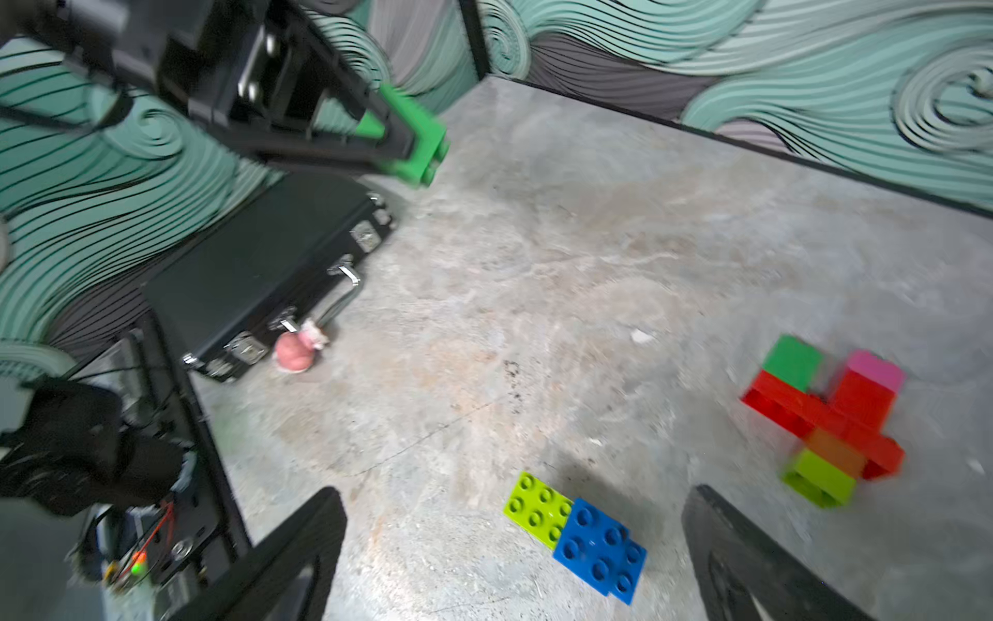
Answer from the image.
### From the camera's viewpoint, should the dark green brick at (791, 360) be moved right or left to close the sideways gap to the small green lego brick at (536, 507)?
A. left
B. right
A. left

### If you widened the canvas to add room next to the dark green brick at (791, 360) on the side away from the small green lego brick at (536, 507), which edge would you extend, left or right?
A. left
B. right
B. right

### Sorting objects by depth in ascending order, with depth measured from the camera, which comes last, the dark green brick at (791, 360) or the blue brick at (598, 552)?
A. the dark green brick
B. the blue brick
A. the dark green brick

